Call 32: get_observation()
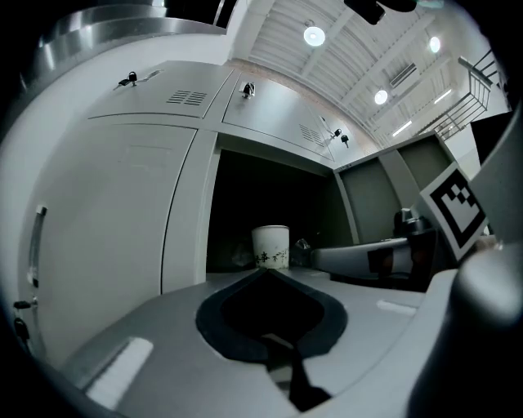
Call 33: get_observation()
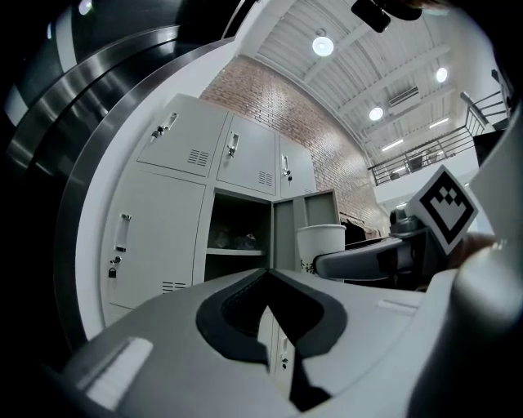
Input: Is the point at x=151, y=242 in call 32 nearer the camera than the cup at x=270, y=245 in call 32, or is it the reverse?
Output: point at x=151, y=242 in call 32
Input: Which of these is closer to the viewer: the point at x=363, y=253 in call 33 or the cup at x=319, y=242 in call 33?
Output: point at x=363, y=253 in call 33
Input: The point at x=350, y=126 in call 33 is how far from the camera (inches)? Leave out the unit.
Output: 114.9
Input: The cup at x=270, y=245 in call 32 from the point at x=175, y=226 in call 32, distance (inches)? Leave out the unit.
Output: 5.5
